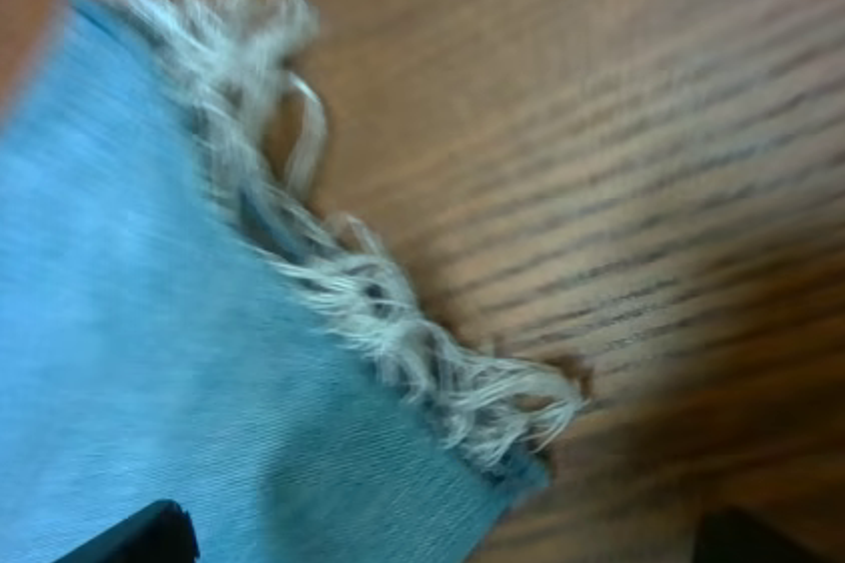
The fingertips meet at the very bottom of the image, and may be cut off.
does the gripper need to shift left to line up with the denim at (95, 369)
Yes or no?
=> yes
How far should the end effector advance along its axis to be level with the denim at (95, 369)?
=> approx. 0.062 metres
